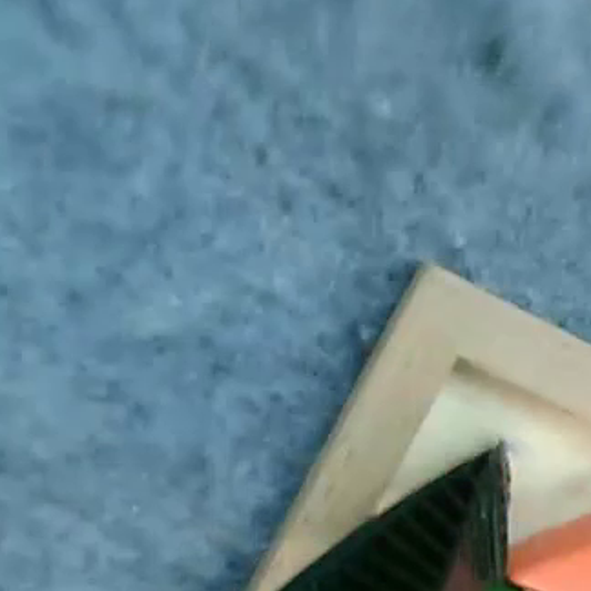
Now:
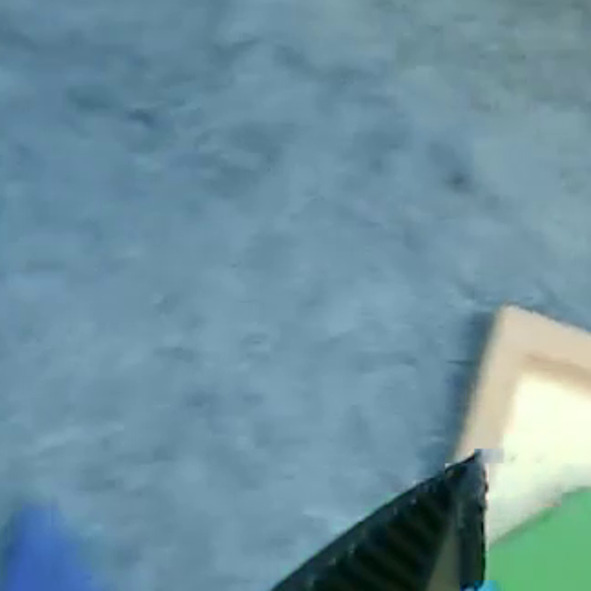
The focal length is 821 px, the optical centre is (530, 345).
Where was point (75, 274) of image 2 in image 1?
out of view
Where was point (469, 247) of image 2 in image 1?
[476, 181]
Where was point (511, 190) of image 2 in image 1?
[586, 88]
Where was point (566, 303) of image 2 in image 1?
out of view
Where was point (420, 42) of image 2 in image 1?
out of view
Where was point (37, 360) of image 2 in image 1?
out of view
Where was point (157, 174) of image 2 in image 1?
out of view
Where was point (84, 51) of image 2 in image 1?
out of view
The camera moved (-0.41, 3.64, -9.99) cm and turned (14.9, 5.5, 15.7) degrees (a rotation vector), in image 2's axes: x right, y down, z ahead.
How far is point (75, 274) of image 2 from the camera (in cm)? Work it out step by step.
In image 1: out of view, so can't triangulate
Depth by eye ≈ 18.0 cm
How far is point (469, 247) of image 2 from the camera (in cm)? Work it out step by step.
In image 1: (476, 181)
Lens distortion: small
Without the rotation = (476, 181) rotated by (-14.9, -5.5, -15.7) degrees = (385, 425)
Shift in y = 425 − 247 = 178 px
Pixels from centre = 425 − 345 = 80 px
Depth = (focal length × move down − pixels from centre × move ahead) ÷ shift = (821 × 3.64 − 80 × (-9.99)) ÷ 178 = (2988.44 − (-799.2)) ÷ 178 = 3787.64 ÷ 178 = 21.3 cm
